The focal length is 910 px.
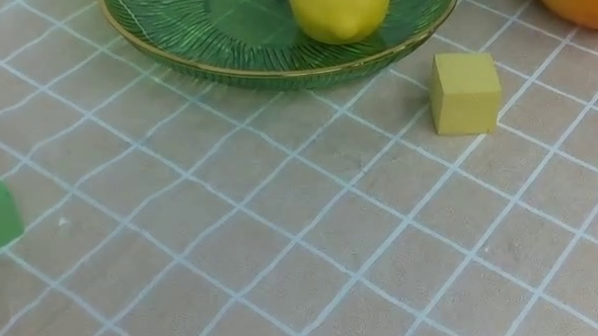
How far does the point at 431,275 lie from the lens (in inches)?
18.84

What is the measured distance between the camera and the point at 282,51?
1.986ft

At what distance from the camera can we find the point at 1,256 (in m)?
0.485

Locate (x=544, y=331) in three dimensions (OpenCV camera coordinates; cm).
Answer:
(12.2, 8.1, 45.4)

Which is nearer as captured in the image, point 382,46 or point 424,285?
point 424,285

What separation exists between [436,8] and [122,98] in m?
0.213

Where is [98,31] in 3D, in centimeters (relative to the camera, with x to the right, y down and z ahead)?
(-13.5, -9.2, 61.9)

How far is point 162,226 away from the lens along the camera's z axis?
501mm

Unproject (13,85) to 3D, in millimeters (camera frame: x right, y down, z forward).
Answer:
(-179, -52, 581)

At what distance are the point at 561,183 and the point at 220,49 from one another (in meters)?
0.237

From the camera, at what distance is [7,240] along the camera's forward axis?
487 mm

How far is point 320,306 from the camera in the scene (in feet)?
1.525

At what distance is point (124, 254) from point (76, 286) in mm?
30

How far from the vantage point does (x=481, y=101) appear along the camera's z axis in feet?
1.747

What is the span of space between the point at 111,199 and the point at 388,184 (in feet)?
0.512

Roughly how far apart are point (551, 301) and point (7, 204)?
0.924 feet

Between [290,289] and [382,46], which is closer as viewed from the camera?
[290,289]

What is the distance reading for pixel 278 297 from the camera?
46.9 centimetres

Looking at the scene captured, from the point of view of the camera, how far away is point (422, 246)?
493mm

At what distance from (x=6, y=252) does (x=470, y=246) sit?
24.5 centimetres
